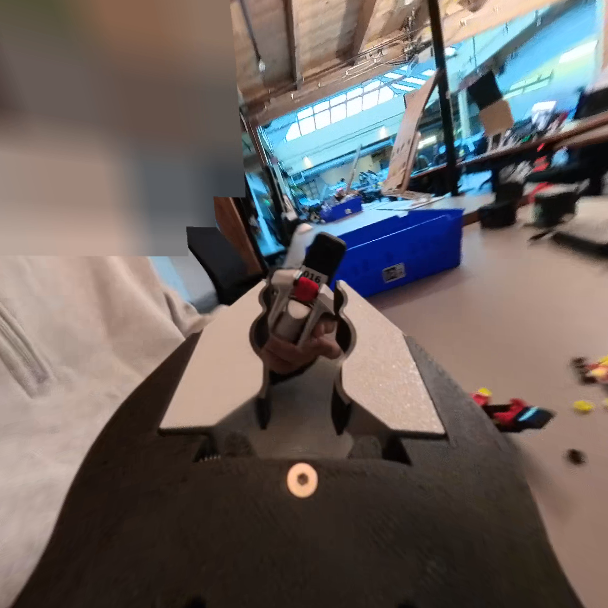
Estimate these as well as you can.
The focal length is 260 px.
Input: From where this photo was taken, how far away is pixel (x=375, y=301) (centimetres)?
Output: ~46.8 cm
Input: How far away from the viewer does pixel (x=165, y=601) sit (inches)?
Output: ~1.5 in
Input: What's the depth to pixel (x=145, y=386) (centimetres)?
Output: ~7.3 cm
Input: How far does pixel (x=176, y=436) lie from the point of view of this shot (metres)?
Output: ~0.061 m
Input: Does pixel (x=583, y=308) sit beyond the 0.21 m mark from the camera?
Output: Yes
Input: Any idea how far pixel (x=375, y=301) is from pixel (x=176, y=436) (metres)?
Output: ~0.439 m
